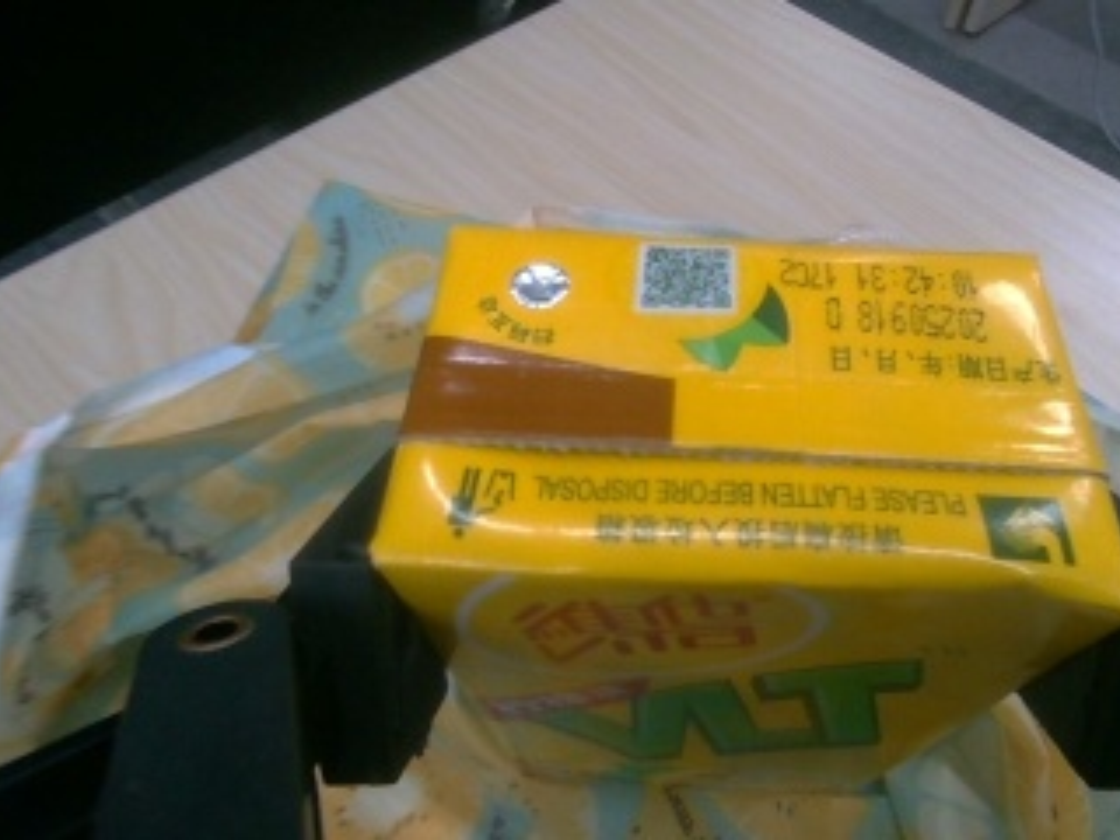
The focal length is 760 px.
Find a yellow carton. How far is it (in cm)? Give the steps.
Position in the image: (747, 544)
Opposite edges: (388, 495), (1119, 529)
Span in the image = √((1119 − 388)² + (529 − 495)²) = 732 px
True span ≈ 6.6 cm
Depth = focal length × true span ÷ span in the image = 760 × 6.6 ÷ 732 = 6.9 cm
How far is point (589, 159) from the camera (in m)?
0.34
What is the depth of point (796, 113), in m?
0.35
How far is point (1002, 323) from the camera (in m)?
0.08
